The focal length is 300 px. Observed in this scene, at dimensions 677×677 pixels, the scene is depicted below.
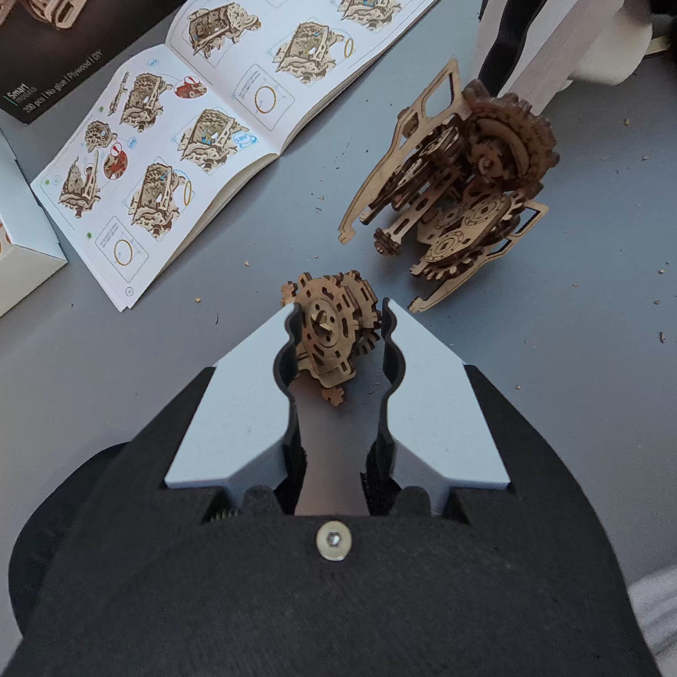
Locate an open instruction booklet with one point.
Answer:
(217, 127)

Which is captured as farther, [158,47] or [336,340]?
[158,47]

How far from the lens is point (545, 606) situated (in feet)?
0.143

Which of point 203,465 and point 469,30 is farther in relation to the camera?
point 469,30

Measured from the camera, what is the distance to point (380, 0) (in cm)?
19.6

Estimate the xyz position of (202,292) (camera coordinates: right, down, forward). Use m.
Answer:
(-0.091, -0.031, 0.202)

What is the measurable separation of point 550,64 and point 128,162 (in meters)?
0.253

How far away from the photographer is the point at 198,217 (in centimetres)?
19.4

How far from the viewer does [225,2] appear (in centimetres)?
21.2

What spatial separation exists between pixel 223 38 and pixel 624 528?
37.9cm

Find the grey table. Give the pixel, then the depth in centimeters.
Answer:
(101, 379), 21.0 centimeters

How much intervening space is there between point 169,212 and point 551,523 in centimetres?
24.0

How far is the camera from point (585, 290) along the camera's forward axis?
158 millimetres

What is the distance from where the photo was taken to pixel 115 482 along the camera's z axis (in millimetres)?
65

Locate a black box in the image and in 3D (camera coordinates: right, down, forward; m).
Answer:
(62, 30), at (-0.194, -0.218, 0.210)

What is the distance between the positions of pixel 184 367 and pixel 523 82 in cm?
23.3

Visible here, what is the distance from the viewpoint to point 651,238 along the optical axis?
0.154m

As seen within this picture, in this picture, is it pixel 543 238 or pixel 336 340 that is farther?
pixel 543 238

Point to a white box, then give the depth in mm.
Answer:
[8, 224], 197 mm

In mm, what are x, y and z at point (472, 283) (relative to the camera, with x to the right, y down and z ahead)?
(77, -32, 170)

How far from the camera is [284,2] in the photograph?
20.6 cm
